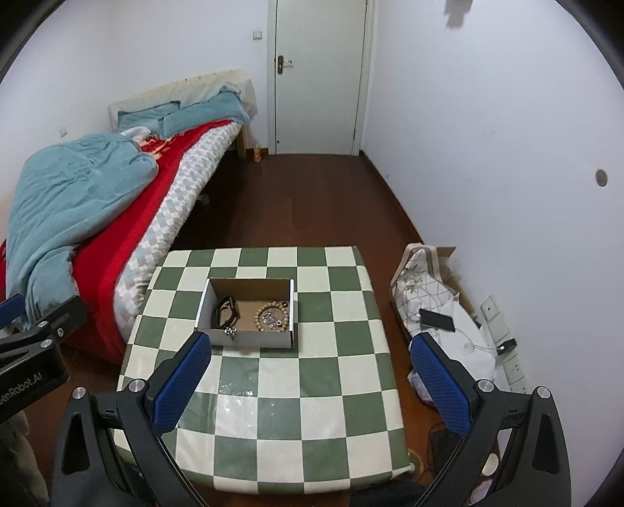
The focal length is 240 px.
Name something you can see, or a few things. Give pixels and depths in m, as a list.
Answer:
- dark phone (437,321): 0.778 m

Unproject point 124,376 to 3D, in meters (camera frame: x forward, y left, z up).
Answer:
(0.360, 0.399, -0.239)

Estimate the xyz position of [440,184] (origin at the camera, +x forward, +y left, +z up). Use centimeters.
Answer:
(104.1, -66.1, 40.8)

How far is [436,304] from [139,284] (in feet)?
3.354

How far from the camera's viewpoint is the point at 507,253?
25.32 inches

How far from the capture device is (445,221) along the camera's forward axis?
104.2 cm

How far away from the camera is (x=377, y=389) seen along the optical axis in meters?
0.399

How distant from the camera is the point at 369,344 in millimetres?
467

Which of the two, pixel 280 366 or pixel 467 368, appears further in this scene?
pixel 467 368

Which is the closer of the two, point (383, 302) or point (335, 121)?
point (383, 302)

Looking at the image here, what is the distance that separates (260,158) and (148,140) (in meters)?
1.093

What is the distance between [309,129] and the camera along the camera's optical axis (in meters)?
2.120

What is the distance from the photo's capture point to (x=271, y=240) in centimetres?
134.9

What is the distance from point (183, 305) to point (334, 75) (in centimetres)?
225.7

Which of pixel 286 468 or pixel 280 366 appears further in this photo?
pixel 280 366

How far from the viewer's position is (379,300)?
1.097 metres

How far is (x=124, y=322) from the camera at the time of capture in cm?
48.3

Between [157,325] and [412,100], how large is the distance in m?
1.673
